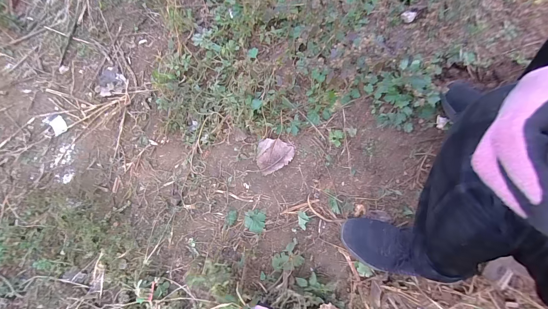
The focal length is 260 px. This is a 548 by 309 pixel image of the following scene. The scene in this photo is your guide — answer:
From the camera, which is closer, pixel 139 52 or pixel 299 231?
pixel 299 231

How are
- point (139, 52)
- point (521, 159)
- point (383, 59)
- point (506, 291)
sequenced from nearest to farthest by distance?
point (521, 159) < point (506, 291) < point (383, 59) < point (139, 52)

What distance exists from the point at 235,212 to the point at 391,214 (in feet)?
1.16

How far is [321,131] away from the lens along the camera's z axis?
66.0 centimetres

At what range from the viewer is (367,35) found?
0.76 m

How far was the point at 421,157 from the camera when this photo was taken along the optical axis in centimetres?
62.0

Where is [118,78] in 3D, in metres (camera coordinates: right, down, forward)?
(-0.451, -0.220, 0.748)

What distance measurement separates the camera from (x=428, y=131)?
0.64 m

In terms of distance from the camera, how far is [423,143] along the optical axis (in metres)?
0.64

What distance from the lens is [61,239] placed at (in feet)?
1.91

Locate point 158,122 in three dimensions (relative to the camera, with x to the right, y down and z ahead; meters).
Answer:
(-0.309, -0.084, 0.688)

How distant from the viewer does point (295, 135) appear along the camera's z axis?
2.138 ft

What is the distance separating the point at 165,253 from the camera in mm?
571

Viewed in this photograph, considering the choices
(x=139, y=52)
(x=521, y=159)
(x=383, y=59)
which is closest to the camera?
(x=521, y=159)

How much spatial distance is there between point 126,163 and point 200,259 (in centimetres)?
31.3

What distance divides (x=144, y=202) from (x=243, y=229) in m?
0.25

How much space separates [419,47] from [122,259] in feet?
3.04

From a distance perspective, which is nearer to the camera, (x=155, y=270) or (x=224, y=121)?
(x=155, y=270)

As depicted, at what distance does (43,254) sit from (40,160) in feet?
0.82

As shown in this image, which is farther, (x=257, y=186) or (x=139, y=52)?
(x=139, y=52)

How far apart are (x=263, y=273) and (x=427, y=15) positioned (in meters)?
0.81

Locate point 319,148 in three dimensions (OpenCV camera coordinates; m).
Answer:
(0.113, -0.014, 0.647)

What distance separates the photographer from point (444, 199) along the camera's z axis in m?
0.28
